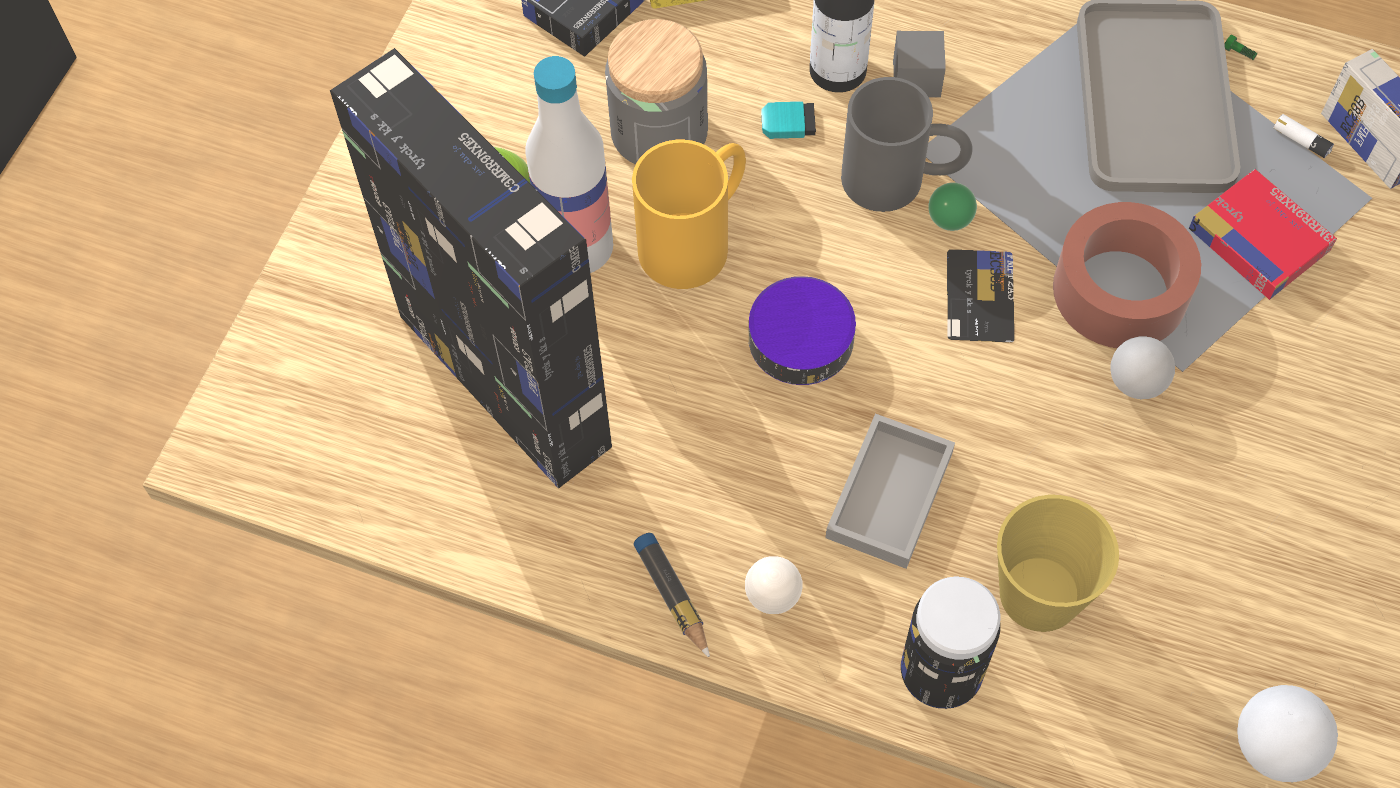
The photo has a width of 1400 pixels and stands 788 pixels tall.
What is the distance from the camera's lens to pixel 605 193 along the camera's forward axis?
144.0 centimetres

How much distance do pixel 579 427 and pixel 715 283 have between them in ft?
0.68

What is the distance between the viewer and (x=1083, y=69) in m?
1.58

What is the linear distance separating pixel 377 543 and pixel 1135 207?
0.66 meters

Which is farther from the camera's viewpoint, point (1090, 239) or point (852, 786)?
point (852, 786)

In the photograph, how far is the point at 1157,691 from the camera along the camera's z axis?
1.34 m

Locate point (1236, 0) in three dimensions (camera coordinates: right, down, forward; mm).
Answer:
(721, -529, 2454)

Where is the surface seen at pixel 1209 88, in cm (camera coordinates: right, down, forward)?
(44.2, -26.5, 158.5)

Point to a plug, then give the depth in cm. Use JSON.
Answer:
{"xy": [788, 120], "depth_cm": 156.6}

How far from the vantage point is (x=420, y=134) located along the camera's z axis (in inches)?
47.47

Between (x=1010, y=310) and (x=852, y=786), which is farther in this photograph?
(x=852, y=786)

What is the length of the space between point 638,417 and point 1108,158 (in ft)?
1.52

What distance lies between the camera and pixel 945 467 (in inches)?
55.26

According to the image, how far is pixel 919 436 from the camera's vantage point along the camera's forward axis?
141.6cm

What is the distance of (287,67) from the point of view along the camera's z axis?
7.945 ft

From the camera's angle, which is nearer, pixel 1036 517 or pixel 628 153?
pixel 1036 517

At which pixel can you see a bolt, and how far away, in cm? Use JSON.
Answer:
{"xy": [1239, 47], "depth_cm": 159.8}

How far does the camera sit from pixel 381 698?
6.606 feet

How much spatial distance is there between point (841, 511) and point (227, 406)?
49.5 cm
